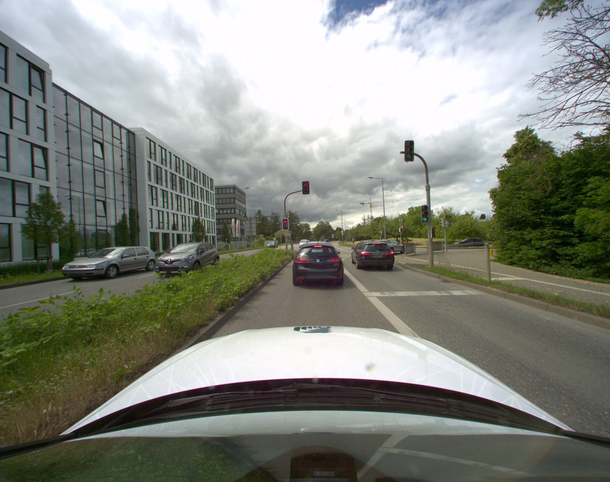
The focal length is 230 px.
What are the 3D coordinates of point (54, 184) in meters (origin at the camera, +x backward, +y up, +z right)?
(-21.27, 5.09, -23.76)

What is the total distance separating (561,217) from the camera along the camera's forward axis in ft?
30.8

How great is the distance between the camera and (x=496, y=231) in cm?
1385

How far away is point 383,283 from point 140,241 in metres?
36.9

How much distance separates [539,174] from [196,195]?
5250 cm

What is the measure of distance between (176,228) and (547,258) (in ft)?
153

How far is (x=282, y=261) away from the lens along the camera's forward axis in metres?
13.6

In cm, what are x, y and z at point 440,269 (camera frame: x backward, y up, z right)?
(-933, -121, 537)

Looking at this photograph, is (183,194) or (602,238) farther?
(183,194)

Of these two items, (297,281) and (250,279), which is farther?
(297,281)

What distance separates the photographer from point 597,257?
8509mm

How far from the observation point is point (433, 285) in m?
7.36

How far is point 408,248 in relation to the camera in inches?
760

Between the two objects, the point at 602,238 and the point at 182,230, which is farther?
the point at 182,230

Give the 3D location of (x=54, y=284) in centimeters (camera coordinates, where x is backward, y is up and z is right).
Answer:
(-919, -179, -1025)

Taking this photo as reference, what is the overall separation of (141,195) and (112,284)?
100ft

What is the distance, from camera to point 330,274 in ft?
23.8

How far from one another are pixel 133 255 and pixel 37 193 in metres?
17.5

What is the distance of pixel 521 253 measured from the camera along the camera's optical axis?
1115 cm

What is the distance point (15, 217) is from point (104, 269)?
17077mm

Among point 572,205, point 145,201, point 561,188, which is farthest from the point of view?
point 145,201

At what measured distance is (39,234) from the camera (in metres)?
16.3

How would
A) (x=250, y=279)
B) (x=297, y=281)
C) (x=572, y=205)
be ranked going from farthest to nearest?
(x=572, y=205)
(x=297, y=281)
(x=250, y=279)
